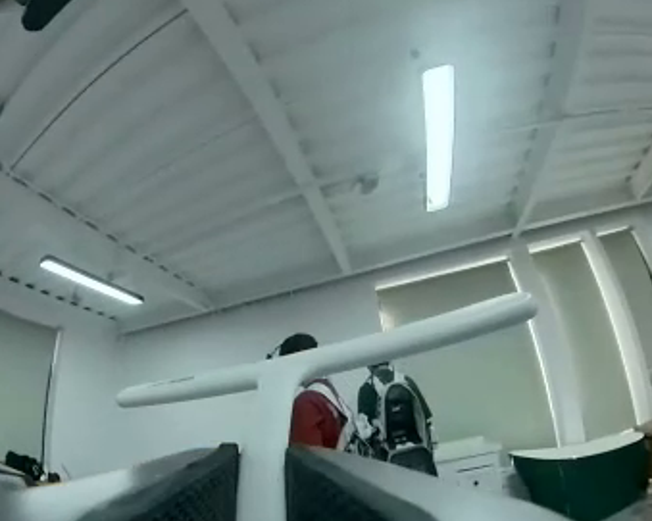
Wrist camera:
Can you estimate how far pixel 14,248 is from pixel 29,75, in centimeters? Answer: 213.8cm
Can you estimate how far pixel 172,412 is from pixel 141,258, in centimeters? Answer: 214.9cm
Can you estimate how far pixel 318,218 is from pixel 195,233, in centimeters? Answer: 117.0cm
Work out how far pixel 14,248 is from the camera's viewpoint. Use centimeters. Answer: 199.3cm
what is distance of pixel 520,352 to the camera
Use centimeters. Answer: 278.5cm
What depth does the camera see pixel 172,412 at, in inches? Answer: 124.2in
